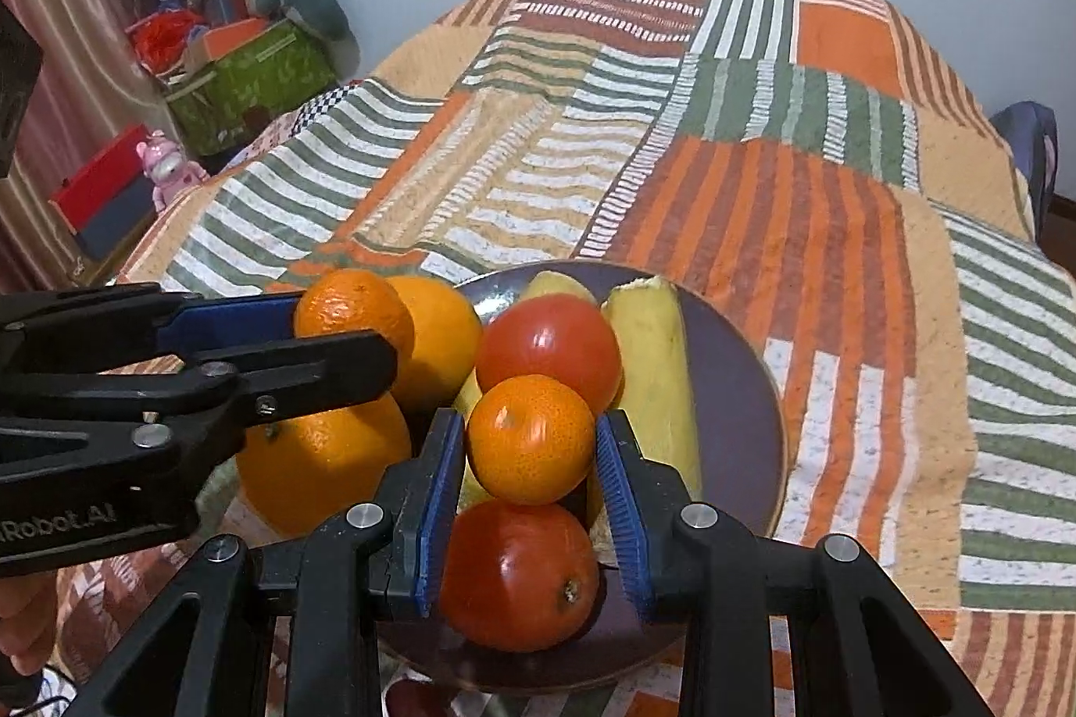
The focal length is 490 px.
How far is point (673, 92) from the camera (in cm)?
36.9
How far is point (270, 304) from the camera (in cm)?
13.3
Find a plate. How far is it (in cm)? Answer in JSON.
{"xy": [743, 416], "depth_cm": 16.4}
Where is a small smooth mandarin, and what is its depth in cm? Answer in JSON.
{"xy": [530, 440], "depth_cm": 11.7}
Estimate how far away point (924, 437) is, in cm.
14.7
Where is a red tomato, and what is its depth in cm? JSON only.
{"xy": [516, 572], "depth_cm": 11.2}
